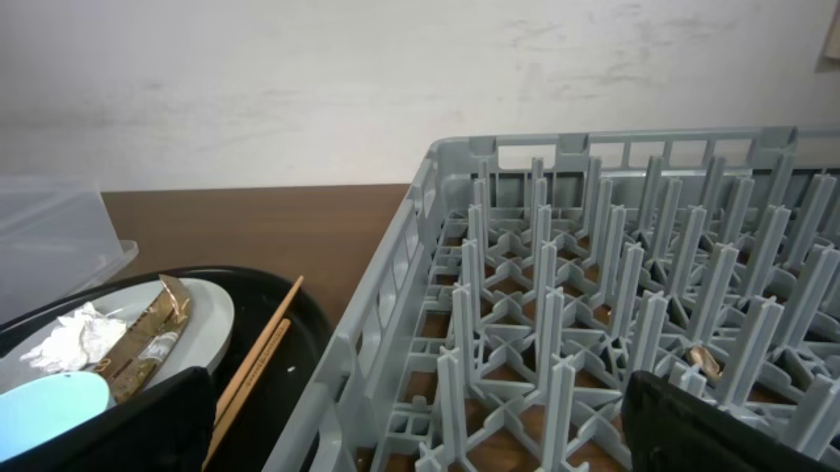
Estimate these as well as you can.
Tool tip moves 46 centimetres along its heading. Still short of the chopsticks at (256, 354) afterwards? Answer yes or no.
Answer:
no
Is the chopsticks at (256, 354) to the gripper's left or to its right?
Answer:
left
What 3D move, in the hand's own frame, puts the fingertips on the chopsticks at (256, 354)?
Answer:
left 12.7 centimetres / down 15.3 centimetres / forward 19.2 centimetres
